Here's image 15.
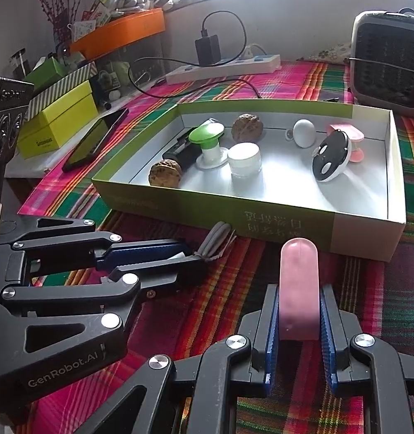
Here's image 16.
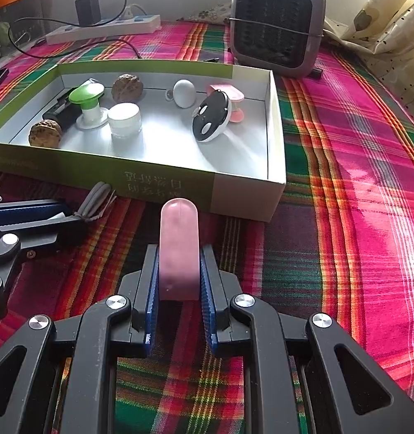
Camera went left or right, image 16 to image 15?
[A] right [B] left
[B] left
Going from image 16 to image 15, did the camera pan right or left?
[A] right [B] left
[B] left
